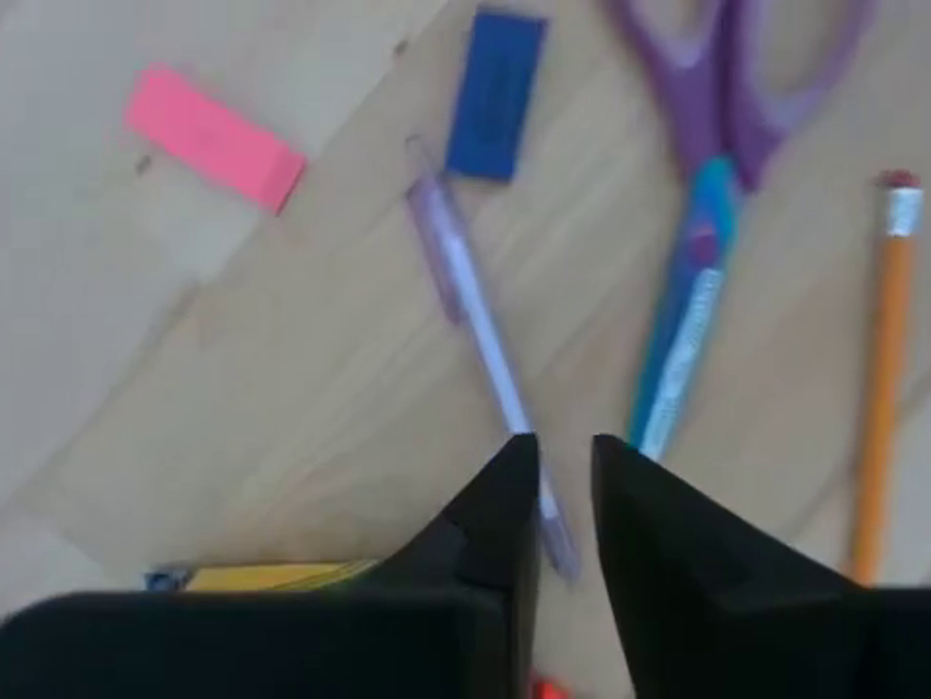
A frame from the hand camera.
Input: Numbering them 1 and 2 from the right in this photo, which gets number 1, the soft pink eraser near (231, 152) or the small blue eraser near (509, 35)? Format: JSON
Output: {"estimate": "the small blue eraser"}
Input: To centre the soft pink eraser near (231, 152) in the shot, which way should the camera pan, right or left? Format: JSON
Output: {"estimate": "left"}
